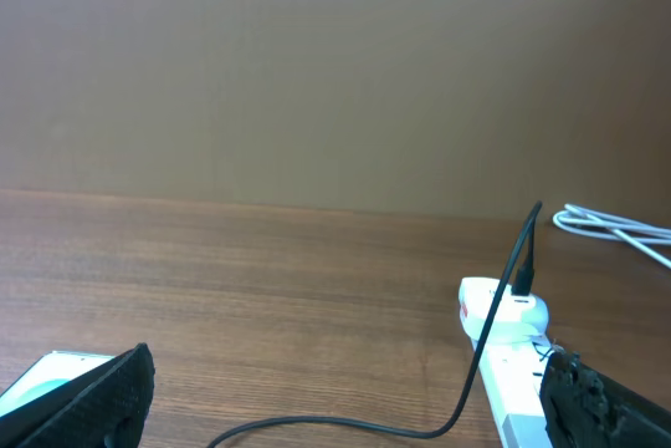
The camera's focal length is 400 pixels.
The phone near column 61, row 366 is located 32.5 cm from the end effector's fingertips.
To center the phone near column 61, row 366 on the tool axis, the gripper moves 22.8 cm to the left and 16.2 cm down.
